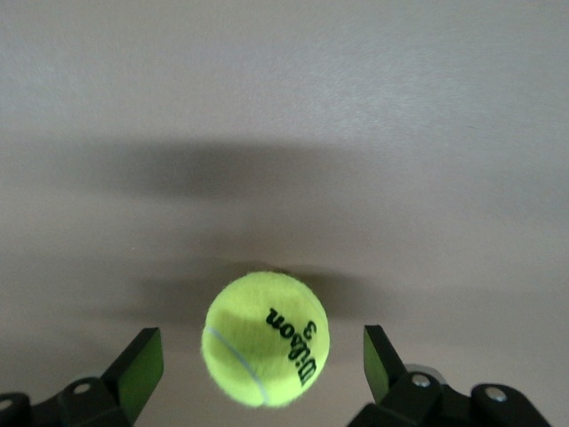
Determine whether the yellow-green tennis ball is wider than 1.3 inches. Yes.
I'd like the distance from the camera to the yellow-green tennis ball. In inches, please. 6.3
